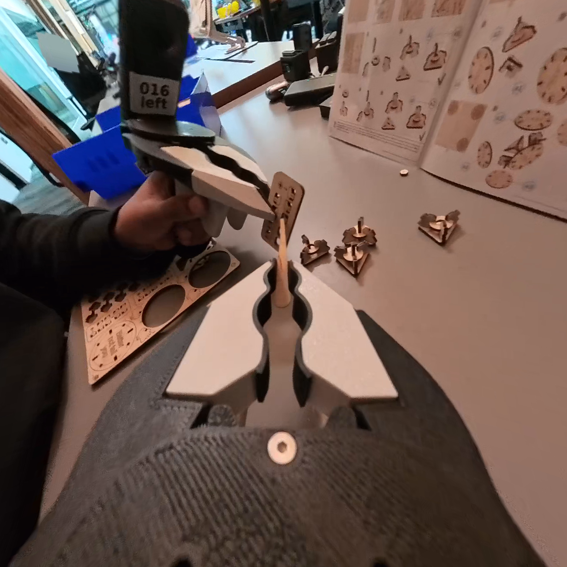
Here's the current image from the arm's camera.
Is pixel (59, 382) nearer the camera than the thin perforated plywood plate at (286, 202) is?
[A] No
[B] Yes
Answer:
[A]
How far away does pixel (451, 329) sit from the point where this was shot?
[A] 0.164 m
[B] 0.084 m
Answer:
[A]
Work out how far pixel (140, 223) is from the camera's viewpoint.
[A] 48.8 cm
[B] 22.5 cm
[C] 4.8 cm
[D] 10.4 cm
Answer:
[B]
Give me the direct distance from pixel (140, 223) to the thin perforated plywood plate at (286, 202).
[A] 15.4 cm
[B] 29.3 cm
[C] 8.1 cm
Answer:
[A]
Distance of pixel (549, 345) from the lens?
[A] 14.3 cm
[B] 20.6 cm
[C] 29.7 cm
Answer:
[A]
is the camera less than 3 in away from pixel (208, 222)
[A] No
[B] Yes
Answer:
[A]
